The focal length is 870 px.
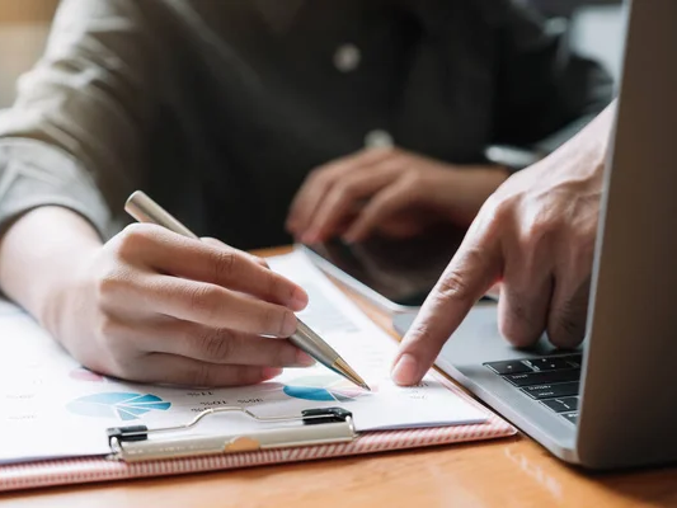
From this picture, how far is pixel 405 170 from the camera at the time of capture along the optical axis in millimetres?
1032

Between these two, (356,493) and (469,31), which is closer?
(356,493)

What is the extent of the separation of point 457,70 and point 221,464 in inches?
37.3

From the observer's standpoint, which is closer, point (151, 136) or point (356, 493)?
point (356, 493)

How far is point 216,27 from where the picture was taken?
1.14 metres

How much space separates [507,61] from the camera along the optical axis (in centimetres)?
135

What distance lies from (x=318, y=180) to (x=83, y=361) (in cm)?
50

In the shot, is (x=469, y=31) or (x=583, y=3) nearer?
(x=469, y=31)

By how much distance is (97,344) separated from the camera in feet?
1.79

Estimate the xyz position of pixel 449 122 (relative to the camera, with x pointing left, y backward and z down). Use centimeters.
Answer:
(-16, -127, -19)

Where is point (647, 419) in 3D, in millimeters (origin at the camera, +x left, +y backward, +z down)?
(-149, -427, 80)

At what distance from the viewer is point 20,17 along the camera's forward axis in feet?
4.45

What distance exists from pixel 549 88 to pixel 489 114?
0.12 m

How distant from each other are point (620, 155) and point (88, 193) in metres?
0.54

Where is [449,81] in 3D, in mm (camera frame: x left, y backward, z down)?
(-160, -1272, -250)

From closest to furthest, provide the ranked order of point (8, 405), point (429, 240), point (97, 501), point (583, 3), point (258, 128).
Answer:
point (97, 501) → point (8, 405) → point (429, 240) → point (258, 128) → point (583, 3)

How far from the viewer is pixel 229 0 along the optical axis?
44.9 inches

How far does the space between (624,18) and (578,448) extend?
20 cm

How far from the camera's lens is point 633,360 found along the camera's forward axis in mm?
412

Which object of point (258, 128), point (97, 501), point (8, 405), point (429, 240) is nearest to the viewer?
point (97, 501)

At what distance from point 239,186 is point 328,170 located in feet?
0.67

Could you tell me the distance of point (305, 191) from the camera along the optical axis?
1.04 meters

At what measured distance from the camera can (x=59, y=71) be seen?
0.91 metres
